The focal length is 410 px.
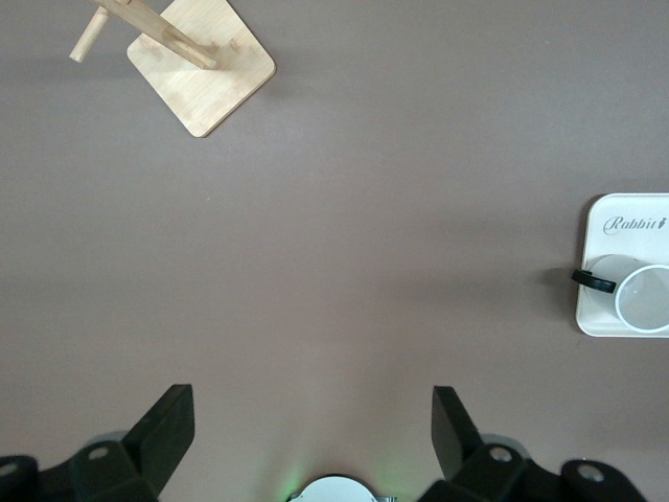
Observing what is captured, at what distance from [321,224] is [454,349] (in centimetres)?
29.5

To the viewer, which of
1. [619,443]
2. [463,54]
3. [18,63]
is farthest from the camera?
[619,443]

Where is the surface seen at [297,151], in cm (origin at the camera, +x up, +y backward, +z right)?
(15.5, -60.5, -6.0)

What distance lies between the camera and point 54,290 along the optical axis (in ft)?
2.207

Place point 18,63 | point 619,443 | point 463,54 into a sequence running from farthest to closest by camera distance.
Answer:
1. point 619,443
2. point 18,63
3. point 463,54

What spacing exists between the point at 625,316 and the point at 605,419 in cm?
20.7

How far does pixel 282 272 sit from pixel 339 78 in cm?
30.1

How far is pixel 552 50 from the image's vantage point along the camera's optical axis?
55.7 centimetres

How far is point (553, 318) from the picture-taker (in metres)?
0.636

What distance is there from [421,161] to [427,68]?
12.9 cm

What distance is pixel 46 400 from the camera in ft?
2.353

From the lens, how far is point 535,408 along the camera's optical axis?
2.193ft

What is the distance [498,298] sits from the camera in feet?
2.080

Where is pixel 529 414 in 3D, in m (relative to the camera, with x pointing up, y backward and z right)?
(-0.266, -0.672, 0.320)

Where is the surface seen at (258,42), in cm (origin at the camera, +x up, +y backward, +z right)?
(30.1, -56.9, -11.2)

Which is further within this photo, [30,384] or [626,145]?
[30,384]

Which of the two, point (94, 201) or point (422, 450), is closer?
point (94, 201)

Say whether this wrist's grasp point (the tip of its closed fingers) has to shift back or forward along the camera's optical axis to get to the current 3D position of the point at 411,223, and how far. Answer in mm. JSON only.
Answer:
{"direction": "forward", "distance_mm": 453}

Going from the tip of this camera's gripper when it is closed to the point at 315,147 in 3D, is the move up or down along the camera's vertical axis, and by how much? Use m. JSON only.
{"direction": "up", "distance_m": 0.222}

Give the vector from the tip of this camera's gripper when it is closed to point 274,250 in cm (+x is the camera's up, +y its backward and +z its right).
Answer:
(7.0, -47.4, -8.9)

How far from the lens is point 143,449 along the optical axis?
11.5 centimetres

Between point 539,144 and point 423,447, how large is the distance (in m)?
0.524

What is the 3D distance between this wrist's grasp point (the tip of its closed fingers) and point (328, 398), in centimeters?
55.2

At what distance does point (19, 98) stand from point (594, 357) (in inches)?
38.70

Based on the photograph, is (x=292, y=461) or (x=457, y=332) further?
(x=292, y=461)

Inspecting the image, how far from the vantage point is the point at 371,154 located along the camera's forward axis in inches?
23.60

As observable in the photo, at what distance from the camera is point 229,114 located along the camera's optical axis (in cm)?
59.6
